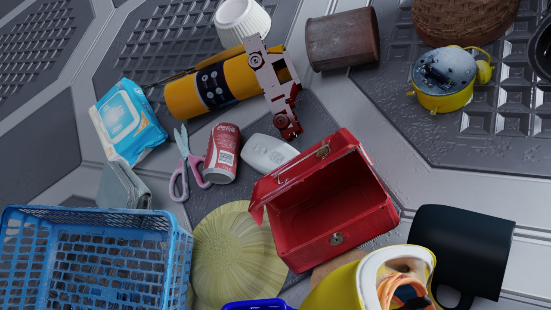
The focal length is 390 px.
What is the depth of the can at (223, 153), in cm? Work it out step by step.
Edge pixels: (228, 122), (216, 184)
True span across the view ≈ 10.5 cm
Apparent span = √((228 − 216)² + (184 − 122)²) = 63 px
Depth = focal length × true span ÷ apparent span = 390 × 10.5 ÷ 63 = 65.0 cm
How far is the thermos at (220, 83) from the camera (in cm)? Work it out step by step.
Edge pixels: (167, 106), (285, 64)
True span across the view ≈ 22.9 cm
Apparent span = √((285 − 167)² + (106 − 64)²) = 125 px
Depth = focal length × true span ÷ apparent span = 390 × 22.9 ÷ 125 = 71.4 cm
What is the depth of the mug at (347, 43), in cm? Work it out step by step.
Edge pixels: (305, 45), (379, 31)
True span across the view ≈ 12.4 cm
Apparent span = √((379 − 305)² + (45 − 31)²) = 75 px
Depth = focal length × true span ÷ apparent span = 390 × 12.4 ÷ 75 = 64.5 cm
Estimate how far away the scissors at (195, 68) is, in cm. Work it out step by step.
Edge pixels: (142, 87), (244, 47)
True span across the view ≈ 20.8 cm
Apparent span = √((244 − 142)² + (87 − 47)²) = 110 px
Depth = focal length × true span ÷ apparent span = 390 × 20.8 ÷ 110 = 73.7 cm
